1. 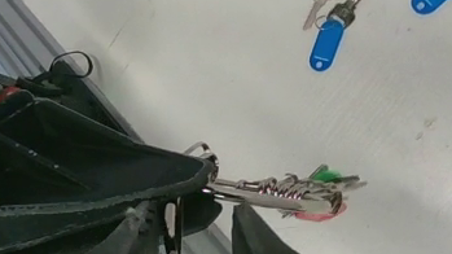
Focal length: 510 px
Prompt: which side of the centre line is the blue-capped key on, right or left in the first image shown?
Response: right

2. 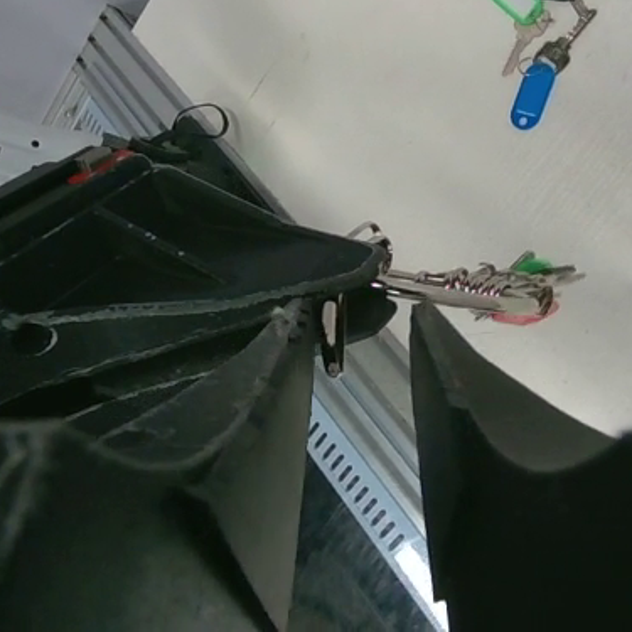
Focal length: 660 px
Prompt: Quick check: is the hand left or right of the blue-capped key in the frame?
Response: left

